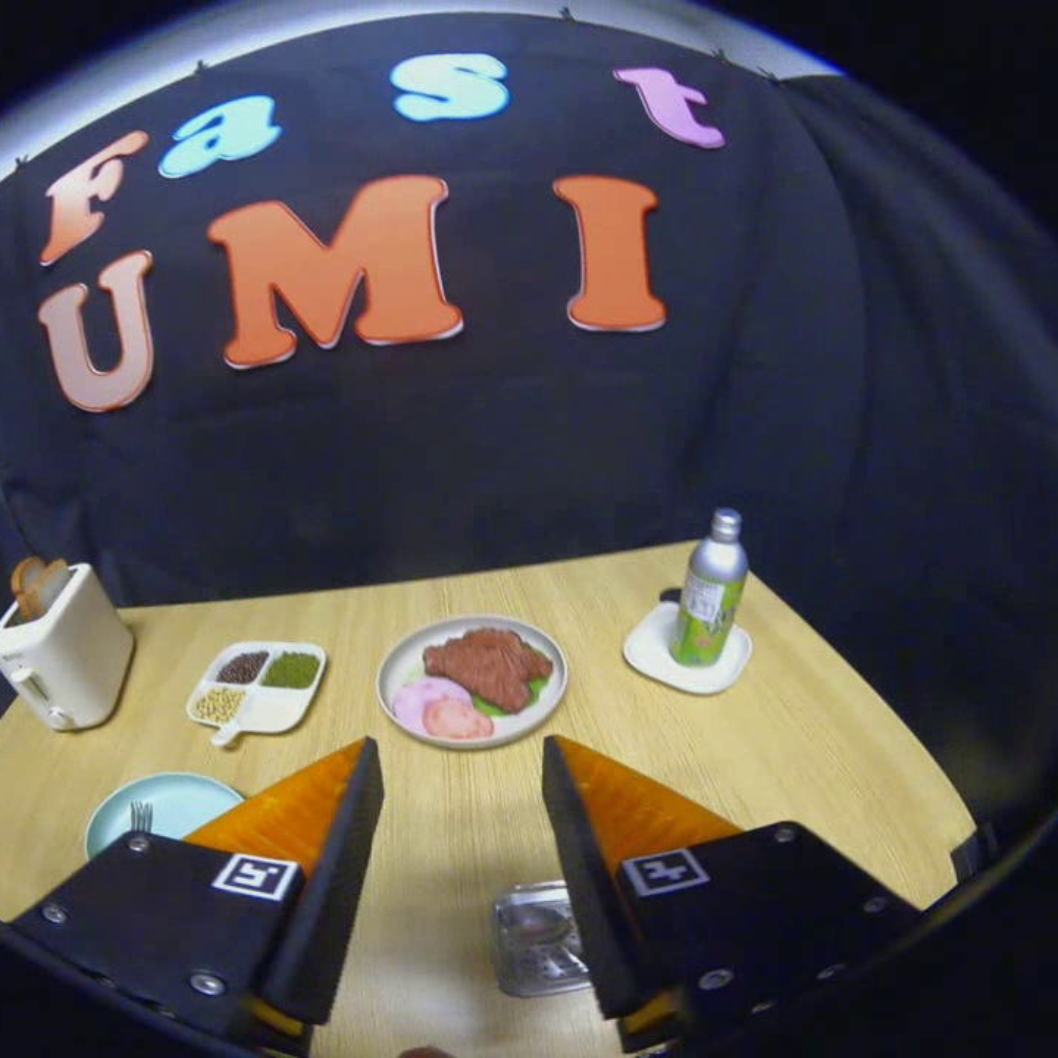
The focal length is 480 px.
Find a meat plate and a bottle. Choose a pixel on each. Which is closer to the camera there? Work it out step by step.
Meat plate: at (445, 714), depth ≈ 46.9 cm
Bottle: at (720, 563), depth ≈ 40.2 cm
Depths: 40.2 < 46.9
Closer: bottle
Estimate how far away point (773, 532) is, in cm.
79.0
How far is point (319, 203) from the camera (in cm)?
49.8
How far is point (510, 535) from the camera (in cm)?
80.5
